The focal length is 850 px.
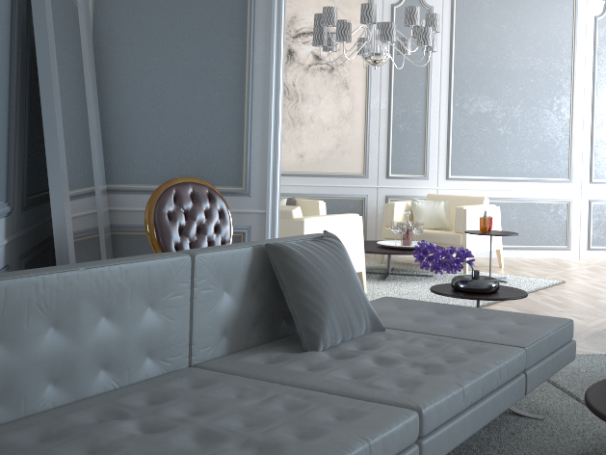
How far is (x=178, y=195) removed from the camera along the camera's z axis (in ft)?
12.9

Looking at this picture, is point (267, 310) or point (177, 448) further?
point (267, 310)

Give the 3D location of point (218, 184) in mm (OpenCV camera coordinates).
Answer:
(-419, -213, 4236)

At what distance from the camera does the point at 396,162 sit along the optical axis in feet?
26.5

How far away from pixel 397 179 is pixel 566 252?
1.85 meters

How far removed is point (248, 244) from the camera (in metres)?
2.62

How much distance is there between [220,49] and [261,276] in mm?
1847

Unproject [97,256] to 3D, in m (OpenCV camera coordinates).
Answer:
(-0.86, 0.12, 3.65)

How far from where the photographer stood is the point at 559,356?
3.02 metres

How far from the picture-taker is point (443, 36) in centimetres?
802

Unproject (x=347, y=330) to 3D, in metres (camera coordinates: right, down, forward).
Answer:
(0.14, 0.32, 2.71)

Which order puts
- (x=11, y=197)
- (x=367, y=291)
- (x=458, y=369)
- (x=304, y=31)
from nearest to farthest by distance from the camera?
(x=458, y=369), (x=11, y=197), (x=367, y=291), (x=304, y=31)

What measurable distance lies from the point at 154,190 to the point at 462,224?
12.1 feet

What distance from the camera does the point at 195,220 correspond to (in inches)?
155

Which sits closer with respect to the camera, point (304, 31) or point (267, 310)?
point (267, 310)

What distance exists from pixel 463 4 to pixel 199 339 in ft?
20.9

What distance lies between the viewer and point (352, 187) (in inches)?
316

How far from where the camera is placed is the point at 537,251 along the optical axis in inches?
328

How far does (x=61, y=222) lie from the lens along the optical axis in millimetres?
2684

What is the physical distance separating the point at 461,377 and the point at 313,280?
1.81ft

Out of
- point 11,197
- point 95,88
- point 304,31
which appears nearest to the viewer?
point 11,197

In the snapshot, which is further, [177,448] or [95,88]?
[95,88]

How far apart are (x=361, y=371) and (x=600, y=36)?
6.88 meters
